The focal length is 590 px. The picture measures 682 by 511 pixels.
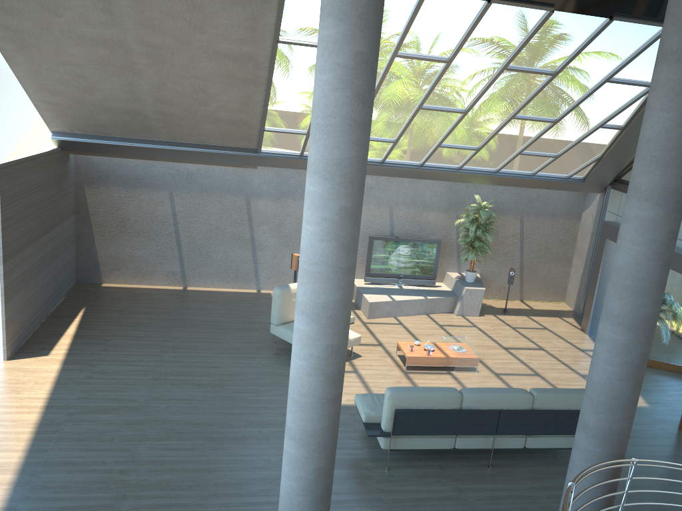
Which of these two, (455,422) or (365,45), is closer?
(365,45)

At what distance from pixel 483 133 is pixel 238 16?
4686 millimetres

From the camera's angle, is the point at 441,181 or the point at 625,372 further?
the point at 441,181

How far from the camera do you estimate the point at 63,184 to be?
34.9ft

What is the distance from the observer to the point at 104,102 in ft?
29.7

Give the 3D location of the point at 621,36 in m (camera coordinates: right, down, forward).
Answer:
(3.45, -2.69, 7.27)

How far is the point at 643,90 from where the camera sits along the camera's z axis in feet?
27.9

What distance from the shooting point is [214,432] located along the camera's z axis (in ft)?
23.2

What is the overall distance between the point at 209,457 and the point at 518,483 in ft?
11.4

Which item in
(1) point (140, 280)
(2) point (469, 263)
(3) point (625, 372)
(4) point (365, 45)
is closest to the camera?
(4) point (365, 45)

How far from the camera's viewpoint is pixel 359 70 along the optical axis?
3480 millimetres

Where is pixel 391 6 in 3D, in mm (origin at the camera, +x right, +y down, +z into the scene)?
(582, -2842, 6747)

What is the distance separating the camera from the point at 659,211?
407 cm

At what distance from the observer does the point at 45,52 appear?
7.75 meters

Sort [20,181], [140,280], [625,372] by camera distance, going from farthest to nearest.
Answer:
1. [140,280]
2. [20,181]
3. [625,372]

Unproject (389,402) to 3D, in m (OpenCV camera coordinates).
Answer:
(0.53, 1.63, 6.54)

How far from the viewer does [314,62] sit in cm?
786

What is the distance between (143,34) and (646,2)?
5.94 m

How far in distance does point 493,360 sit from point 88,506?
22.1 ft

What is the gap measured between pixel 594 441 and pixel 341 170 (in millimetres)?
2904

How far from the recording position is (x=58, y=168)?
10261mm

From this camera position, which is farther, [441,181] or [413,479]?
[441,181]

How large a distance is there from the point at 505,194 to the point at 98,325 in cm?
862
